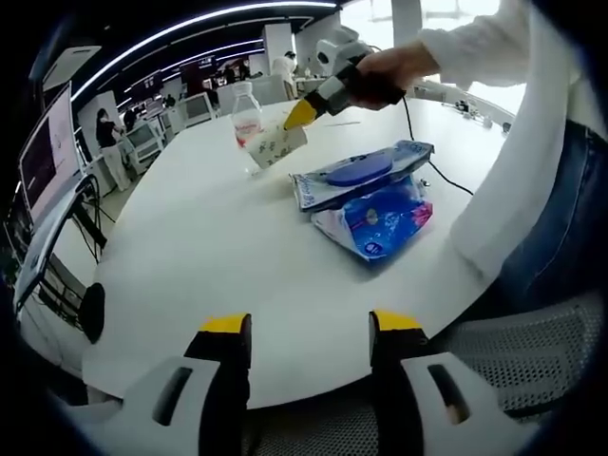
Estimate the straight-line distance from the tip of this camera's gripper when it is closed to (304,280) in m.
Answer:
0.079

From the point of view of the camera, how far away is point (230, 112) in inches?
41.11

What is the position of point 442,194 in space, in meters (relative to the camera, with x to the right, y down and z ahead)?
(0.229, -0.056, 0.291)

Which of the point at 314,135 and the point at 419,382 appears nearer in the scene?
the point at 419,382

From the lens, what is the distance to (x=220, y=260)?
229mm

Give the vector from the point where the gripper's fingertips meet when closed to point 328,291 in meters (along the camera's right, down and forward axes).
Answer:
(0.021, 0.014, 0.069)

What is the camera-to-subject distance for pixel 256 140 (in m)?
0.265

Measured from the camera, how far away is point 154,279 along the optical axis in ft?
0.683

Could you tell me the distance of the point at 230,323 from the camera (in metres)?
0.093

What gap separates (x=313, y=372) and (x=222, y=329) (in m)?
0.098

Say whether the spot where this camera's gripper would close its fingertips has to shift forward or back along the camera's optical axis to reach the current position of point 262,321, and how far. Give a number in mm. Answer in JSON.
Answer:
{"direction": "forward", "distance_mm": 49}

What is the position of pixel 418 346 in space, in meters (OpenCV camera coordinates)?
(0.049, 0.054, 0.069)

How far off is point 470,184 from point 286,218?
0.374 meters

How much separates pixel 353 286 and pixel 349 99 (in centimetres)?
24.3

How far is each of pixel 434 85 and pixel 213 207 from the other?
2.977 metres

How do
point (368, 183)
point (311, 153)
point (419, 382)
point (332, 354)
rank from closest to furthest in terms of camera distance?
point (419, 382) < point (332, 354) < point (368, 183) < point (311, 153)

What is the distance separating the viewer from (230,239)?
252 mm

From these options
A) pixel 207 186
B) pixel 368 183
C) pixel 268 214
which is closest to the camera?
pixel 368 183

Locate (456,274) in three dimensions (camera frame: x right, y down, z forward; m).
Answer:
(0.172, 0.056, 0.185)

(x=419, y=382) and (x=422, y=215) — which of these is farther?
(x=422, y=215)

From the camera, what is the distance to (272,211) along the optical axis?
0.286 meters

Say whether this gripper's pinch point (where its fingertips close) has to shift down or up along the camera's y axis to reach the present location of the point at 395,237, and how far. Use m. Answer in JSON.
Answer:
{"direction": "up", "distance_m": 0.037}

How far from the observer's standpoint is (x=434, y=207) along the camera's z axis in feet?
0.877

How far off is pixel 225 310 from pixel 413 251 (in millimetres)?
222

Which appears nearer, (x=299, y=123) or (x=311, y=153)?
(x=299, y=123)

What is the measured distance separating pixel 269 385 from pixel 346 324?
0.090 m

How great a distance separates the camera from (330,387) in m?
0.126
